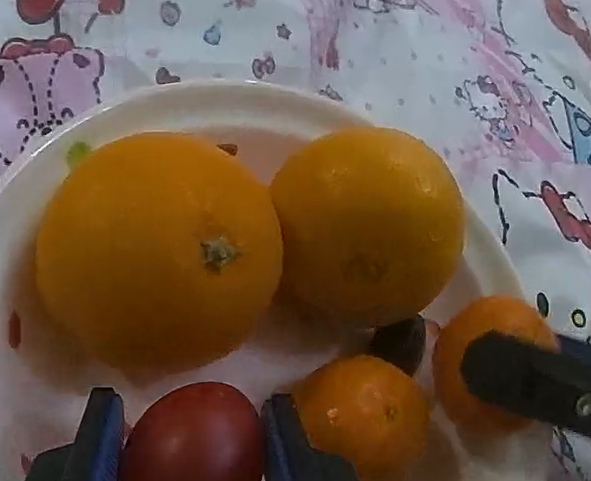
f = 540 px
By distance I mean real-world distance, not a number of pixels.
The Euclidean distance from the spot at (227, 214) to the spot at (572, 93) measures 25 centimetres.
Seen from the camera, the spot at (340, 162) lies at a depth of 15 centimetres.
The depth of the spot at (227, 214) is 12 centimetres.
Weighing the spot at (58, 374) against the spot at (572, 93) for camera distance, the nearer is the spot at (58, 374).
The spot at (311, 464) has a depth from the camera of 9 centimetres.
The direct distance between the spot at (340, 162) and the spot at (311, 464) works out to 8 centimetres.
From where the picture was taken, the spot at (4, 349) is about 12 centimetres away.
